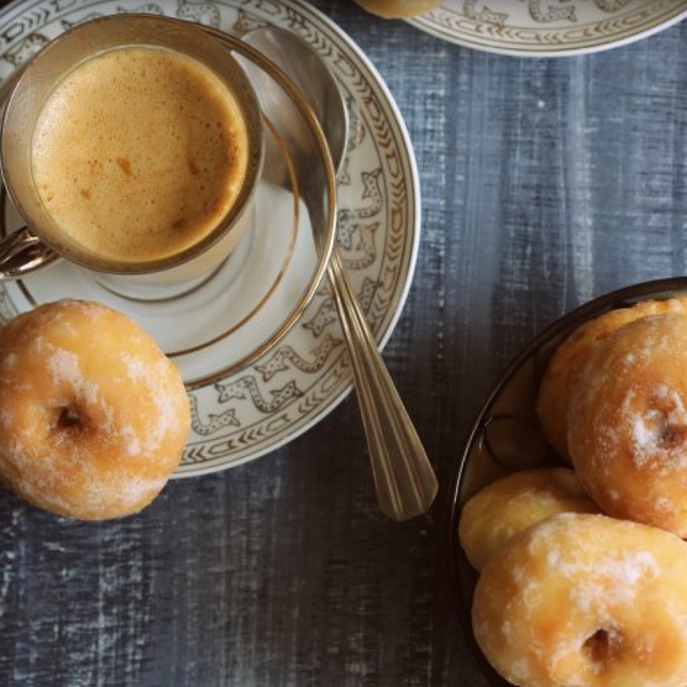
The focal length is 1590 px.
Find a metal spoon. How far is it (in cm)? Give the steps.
Location: (364, 355)
Endpoints: (285, 31), (408, 518)
Apparent span = sqrt((408 - 285)**2 + (518 - 31)**2) = 502 px
True span ~ 13.4 cm
Depth = focal length * true span / apparent span = 1590 * 13.4 / 502 = 42.4 cm
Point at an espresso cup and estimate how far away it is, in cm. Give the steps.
Location: (129, 155)
Endpoints: (70, 260), (199, 27)
Apparent span = sqrt((199 - 70)**2 + (260 - 27)**2) = 266 px
True span ~ 7.0 cm
Depth = focal length * true span / apparent span = 1590 * 7.0 / 266 = 41.8 cm
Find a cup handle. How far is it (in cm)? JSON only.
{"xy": [13, 256], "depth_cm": 40.6}
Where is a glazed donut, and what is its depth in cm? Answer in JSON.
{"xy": [598, 613], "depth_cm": 35.7}
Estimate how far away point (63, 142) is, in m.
0.42
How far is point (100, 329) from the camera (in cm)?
38.7
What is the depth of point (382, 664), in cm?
44.0
